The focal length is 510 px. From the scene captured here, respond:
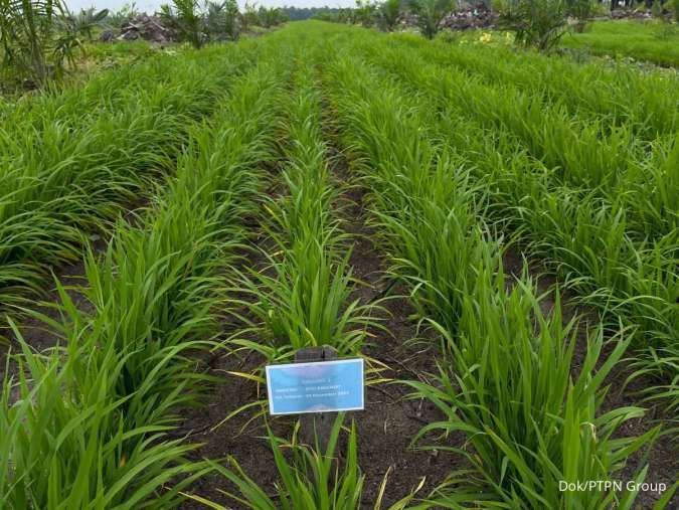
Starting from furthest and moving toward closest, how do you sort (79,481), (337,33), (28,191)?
(337,33)
(28,191)
(79,481)

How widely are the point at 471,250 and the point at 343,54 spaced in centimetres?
770

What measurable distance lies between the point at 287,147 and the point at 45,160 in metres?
1.93

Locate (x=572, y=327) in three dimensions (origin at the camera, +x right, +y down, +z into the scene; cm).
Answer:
(96, 30, 208)

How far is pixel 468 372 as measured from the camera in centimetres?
125

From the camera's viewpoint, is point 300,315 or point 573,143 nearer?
point 300,315

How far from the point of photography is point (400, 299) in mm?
2254

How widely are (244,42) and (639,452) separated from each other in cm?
1345

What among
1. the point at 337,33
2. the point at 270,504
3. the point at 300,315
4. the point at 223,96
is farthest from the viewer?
the point at 337,33

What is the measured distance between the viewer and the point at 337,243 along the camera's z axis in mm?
2654

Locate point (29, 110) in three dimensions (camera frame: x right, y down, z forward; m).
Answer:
(-2.42, -1.13, 3.96)

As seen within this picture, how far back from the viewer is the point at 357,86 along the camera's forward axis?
504 cm

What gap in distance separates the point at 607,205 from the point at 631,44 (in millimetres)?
12170

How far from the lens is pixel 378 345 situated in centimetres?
195

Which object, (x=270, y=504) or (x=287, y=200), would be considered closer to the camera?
(x=270, y=504)

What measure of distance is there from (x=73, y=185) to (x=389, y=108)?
2.24 meters

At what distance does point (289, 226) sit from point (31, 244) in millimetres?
1191

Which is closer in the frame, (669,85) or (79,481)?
(79,481)

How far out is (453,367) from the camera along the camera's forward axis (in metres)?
1.78

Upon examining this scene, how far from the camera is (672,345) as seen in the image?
163 cm

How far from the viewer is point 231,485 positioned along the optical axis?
4.58 ft

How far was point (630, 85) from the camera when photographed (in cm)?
439

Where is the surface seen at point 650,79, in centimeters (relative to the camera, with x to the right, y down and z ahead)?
(265, -149, 433)
